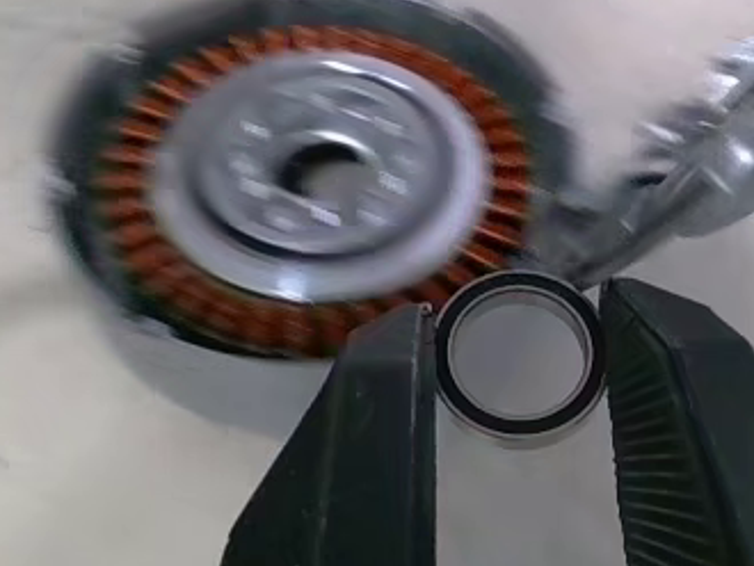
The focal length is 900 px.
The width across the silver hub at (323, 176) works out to 5.9cm.
